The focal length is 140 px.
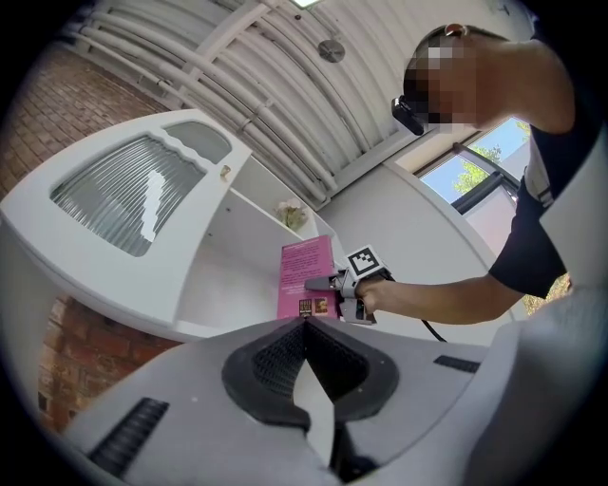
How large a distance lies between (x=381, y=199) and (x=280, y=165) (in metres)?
1.028

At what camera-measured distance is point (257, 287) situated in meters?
0.528

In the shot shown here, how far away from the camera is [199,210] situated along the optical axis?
0.212 metres

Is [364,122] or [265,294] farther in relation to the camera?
[364,122]

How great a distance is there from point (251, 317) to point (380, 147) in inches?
81.30

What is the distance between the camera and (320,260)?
37.8 centimetres

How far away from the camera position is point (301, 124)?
1.282 meters

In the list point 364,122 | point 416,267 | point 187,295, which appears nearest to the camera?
point 187,295

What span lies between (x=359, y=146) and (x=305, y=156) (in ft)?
2.963

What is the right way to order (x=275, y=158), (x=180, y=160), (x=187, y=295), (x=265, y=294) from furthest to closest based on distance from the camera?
(x=275, y=158)
(x=265, y=294)
(x=187, y=295)
(x=180, y=160)

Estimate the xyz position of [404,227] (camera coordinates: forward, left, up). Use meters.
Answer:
(1.014, -0.795, 0.122)

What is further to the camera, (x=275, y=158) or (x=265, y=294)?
(x=275, y=158)

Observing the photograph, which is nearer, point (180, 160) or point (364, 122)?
point (180, 160)

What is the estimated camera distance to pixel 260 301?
0.502 m

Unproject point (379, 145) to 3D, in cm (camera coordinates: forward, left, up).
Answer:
(146.9, -92.6, 121.0)

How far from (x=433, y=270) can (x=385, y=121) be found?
174.6 cm

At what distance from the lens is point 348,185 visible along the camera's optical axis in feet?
5.661

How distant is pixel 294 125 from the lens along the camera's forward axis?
1278mm

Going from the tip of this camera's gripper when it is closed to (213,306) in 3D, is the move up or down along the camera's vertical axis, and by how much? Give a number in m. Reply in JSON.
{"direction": "down", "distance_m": 0.135}

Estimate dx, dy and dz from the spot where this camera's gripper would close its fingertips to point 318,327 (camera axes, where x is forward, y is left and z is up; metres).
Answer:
(-0.020, -0.001, -0.005)

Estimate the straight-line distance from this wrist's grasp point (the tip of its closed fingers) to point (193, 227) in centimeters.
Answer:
21.2

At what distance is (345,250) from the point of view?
1299mm

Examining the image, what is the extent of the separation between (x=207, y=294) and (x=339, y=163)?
1.903 meters

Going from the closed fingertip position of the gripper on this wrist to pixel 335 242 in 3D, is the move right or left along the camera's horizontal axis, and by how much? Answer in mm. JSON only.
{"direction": "right", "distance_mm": 200}

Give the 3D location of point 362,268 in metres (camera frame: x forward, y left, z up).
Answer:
(0.271, -0.114, -0.051)

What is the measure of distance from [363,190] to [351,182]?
21.2cm

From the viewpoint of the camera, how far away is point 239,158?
0.426 meters
